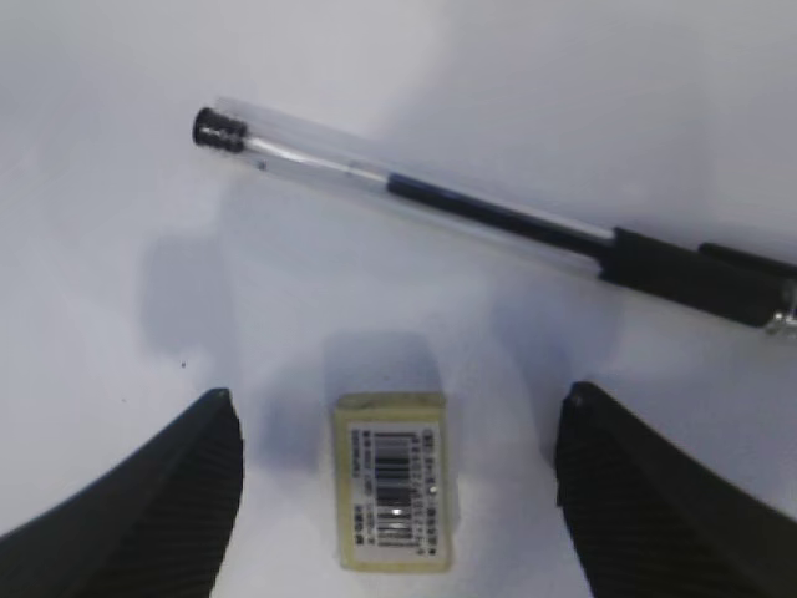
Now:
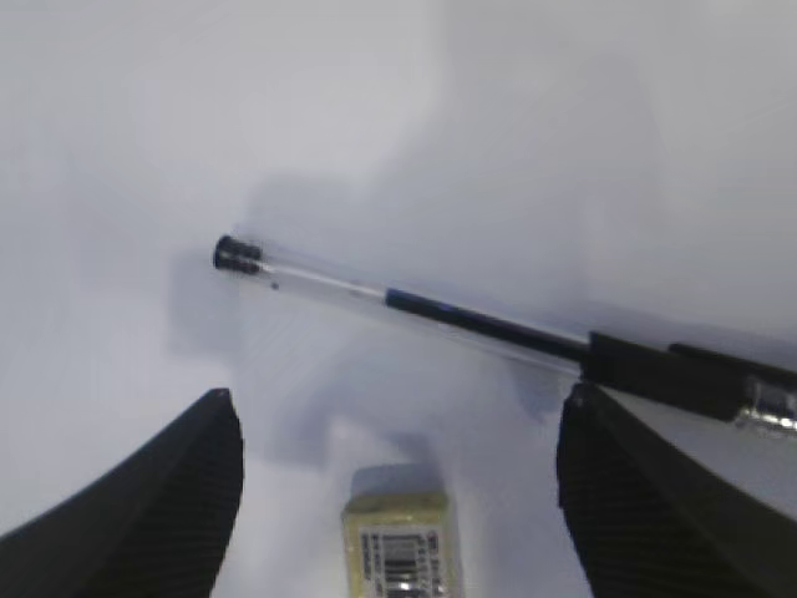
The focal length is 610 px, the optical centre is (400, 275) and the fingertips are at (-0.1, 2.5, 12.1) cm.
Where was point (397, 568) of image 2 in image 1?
[388, 465]
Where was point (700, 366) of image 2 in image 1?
[734, 268]
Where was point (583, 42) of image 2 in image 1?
out of view
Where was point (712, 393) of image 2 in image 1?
[744, 298]
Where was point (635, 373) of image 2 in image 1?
[662, 272]
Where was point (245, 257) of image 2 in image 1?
[229, 133]
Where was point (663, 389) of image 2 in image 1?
[691, 291]
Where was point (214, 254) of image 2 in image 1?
[194, 129]
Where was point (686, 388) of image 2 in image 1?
[717, 290]
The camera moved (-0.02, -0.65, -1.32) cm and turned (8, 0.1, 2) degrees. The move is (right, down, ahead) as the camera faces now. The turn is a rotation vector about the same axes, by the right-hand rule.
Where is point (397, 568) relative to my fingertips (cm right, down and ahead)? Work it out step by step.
Same point in image 1: (388, 465)
Lens distortion: small
Without the rotation = (388, 465) rotated by (-8, -0.1, -2) degrees = (395, 564)
Disparity in y = 564 − 568 = -4 px, too small to triangulate
Depth by eye ≈ 12.5 cm
Right of the camera = (x − centre x) × depth / focal length = (397 − 400) × 12.5 / 610 = -0.1 cm
Down from the camera = (y − centre y) × depth / focal length = (568 − 275) × 12.5 / 610 = 6.0 cm
Offset = (right, down, depth) − fingertips = (-0.1, 6.0, 12.5) − (-0.1, 2.5, 12.1) = (0.0, 3.5, 0.4) cm
Between the fingers? no
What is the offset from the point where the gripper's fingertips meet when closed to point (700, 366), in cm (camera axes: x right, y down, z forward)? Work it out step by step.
Same point in image 1: (734, 268)
Lens distortion: small
Without the rotation = (734, 268) rotated by (-8, -0.1, -2) degrees = (736, 342)
Disparity in x = 736 − 700 = 36 px
Pixels from centre = 736 − 400 = 336 px
Depth = (focal length × move right − pixels from centre × move ahead) / disparity = (610 × (-0.02) − 336 × (-1.32)) / 36 = (-12.2 − (-443.52)) / 36 = 431.32 / 36 = 12.0 cm
Right of the camera = (x − centre x) × depth / focal length = (700 − 400) × 12.0 / 610 = 5.9 cm
Down from the camera = (y − centre y) × depth / focal length = (366 − 275) × 12.0 / 610 = 1.8 cm
Offset = (right, down, depth) − fingertips = (5.9, 1.8, 12.0) − (-0.1, 2.5, 12.1) = (6.0, -0.7, -0.1) cm
Between the fingers? no
